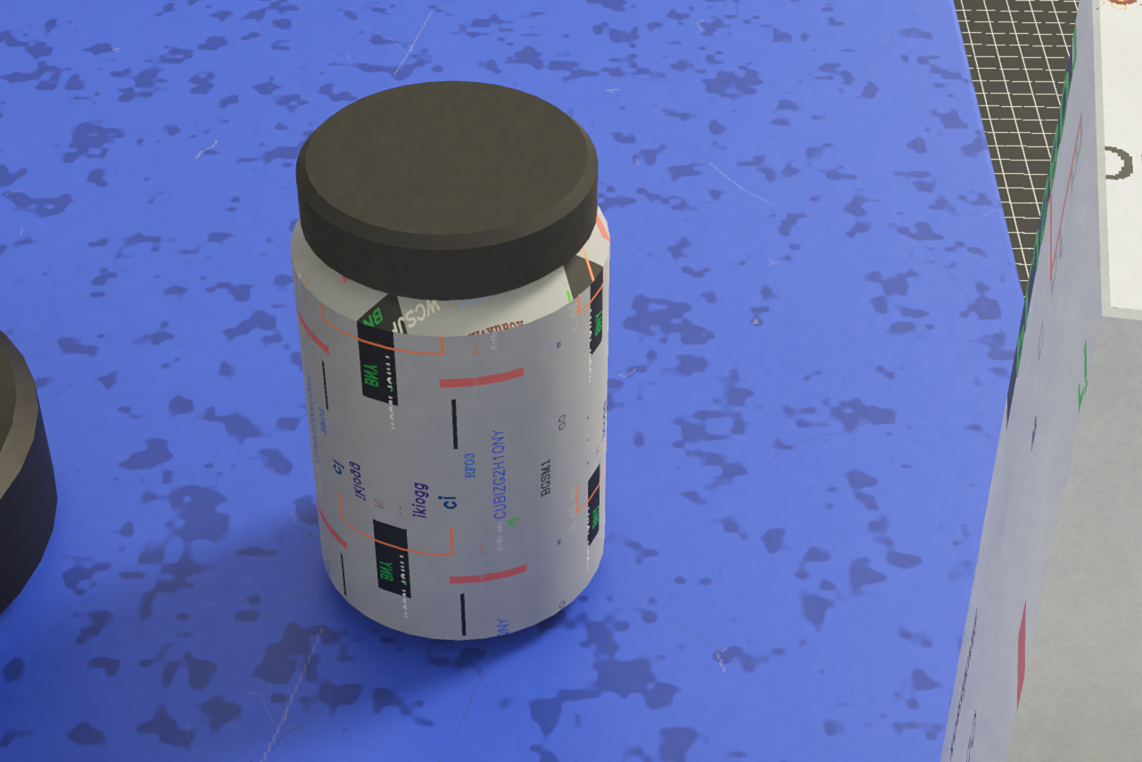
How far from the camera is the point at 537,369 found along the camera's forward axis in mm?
385

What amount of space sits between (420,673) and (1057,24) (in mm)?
1701

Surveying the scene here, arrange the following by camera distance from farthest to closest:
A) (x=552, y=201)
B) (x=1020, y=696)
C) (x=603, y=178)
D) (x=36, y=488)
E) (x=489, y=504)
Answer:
(x=603, y=178) > (x=36, y=488) > (x=489, y=504) > (x=552, y=201) > (x=1020, y=696)

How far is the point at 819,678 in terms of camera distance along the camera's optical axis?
425 mm

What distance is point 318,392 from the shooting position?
0.400 meters

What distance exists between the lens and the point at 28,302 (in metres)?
0.527

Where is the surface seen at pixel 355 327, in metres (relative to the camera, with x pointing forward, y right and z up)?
(0.378, -0.041, 0.010)

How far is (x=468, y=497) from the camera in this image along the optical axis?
1.311ft

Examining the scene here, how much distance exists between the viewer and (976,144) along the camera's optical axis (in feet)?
1.929

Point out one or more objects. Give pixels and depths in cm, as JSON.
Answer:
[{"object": "jar", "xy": [454, 355], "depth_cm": 37.6}]

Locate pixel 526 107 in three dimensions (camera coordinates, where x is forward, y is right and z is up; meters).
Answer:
(0.398, -0.009, 0.054)

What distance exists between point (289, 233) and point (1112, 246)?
356mm

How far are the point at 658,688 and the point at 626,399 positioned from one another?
9.6cm

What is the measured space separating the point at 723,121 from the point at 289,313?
0.152 m

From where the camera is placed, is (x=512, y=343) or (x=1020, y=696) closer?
(x=1020, y=696)

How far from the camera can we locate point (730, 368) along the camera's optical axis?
1.661 ft

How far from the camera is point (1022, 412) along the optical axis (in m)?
0.302

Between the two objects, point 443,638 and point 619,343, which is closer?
point 443,638
